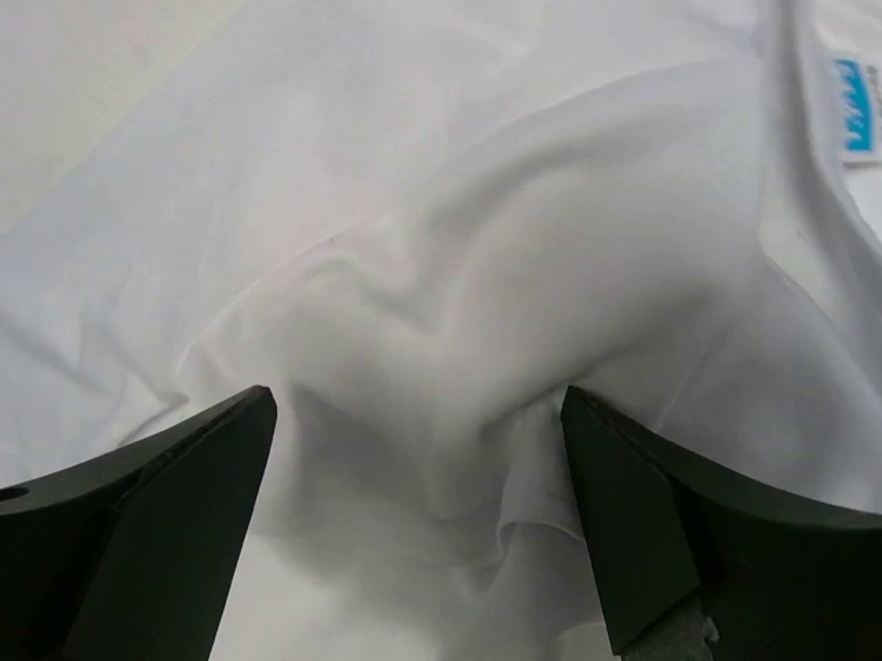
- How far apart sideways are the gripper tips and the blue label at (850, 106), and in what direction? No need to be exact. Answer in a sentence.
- Measured sideways from the fingers, the position of the blue label at (850, 106) is 10 cm to the right.
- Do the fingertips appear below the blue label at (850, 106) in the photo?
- Yes.
